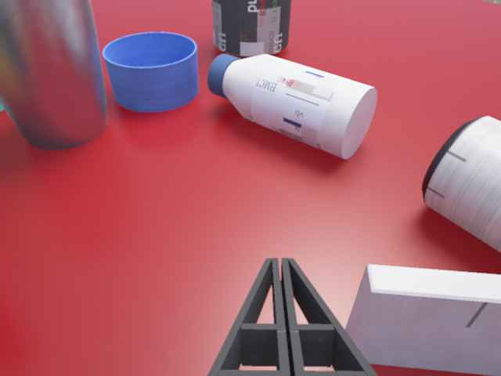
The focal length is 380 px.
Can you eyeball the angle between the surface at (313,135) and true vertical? 12°.
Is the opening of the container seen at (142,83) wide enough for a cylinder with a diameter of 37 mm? Yes.
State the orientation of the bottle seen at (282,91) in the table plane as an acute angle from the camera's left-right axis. 37°.
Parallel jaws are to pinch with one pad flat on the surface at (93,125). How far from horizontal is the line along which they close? 9°.
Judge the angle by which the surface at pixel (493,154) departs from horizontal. 34°.
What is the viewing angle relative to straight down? 49°.
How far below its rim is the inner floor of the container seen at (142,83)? 32 mm.
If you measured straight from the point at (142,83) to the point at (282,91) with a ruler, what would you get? 103 mm.
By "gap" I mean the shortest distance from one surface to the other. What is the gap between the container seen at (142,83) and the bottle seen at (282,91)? 19 mm.
